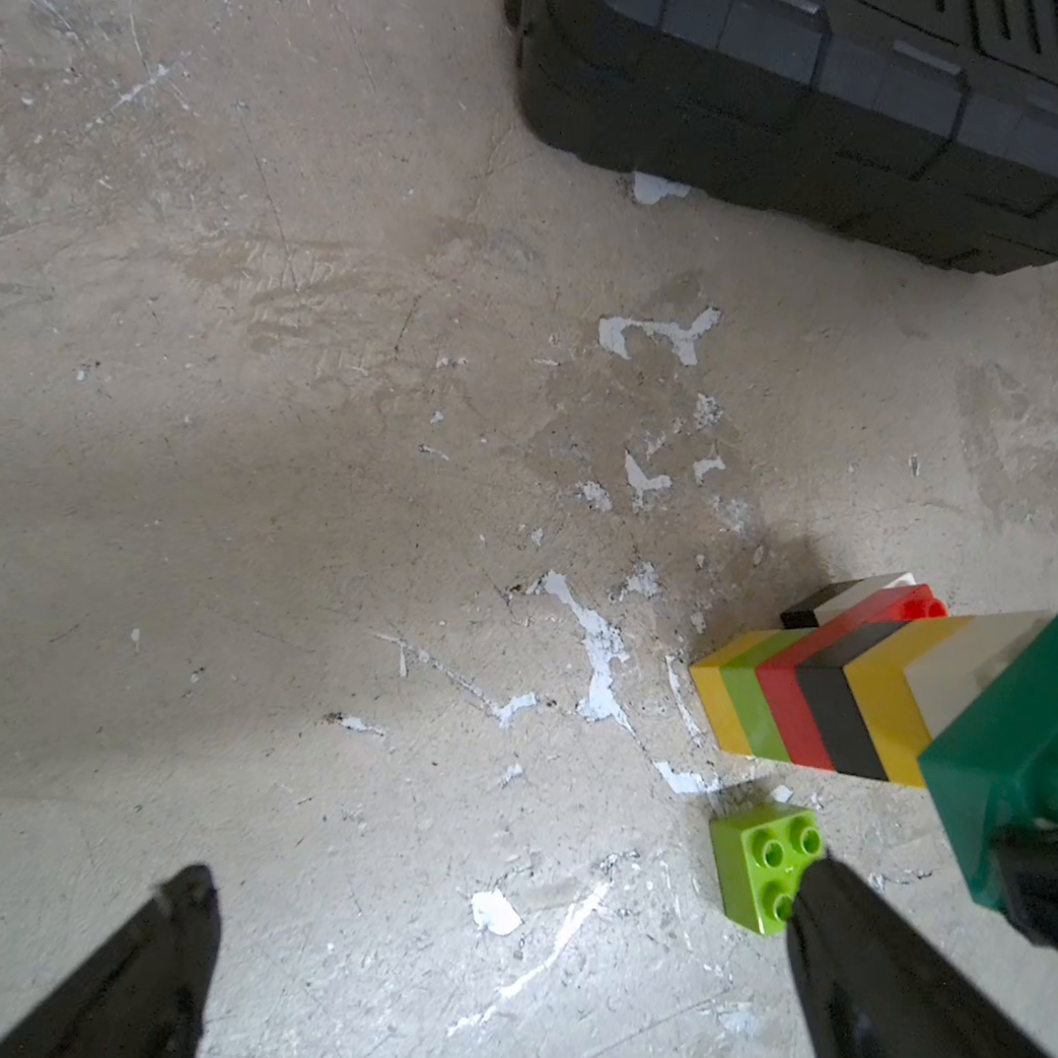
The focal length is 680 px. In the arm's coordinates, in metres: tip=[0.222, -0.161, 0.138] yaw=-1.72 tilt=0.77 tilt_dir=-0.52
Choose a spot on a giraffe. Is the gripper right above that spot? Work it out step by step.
Giraffe: pixel (852, 705)
Where the gripper would land: (384, 789)
Error right in the picture ≈ 0.114 m
Error up in the picture ≈ 0.024 m
Picture right, in the arm's axes = (cos(yaw), sin(yaw)) = (cos(-1.72), sin(-1.72)) = (-0.149, -0.989)
Picture up, in the arm's axes = (-sin(yaw), cos(yaw)) = (0.989, -0.149)
Move = error right × picture right + error up × picture up = 0.114 × (-0.149, -0.989) + 0.024 × (0.989, -0.149) = (0.007, -0.116) m
Goal = tip + move = (0.222, -0.161) + (0.007, -0.116) = (0.229, -0.277) m
Length of the move = √(0.007² + (-0.116)²) = 0.116 m
Lined up (within 0.02 m)? 0.116 ≥ 0.02, so no
